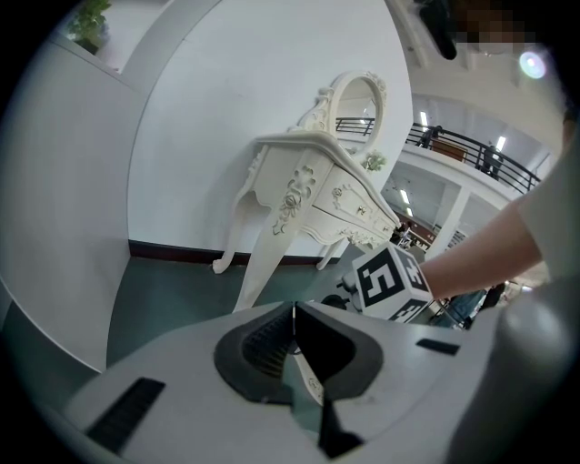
Q: Tell me if the white dressing table at (312, 196) is nearer to the camera than 21cm.
(a) Yes
(b) No
A: b
Q: Please report the distance between the lens and pixel (411, 186).
(a) 477.8cm
(b) 331.3cm
(c) 159.3cm
(d) 229.8cm
A: b
Q: Work out which of pixel (355, 290) and pixel (414, 187) is closer to the camera.
(a) pixel (355, 290)
(b) pixel (414, 187)
A: a
Q: Give the depth of pixel (264, 292) relative to the camera.
(a) 163.3cm
(b) 82.5cm
(c) 116.1cm
A: b
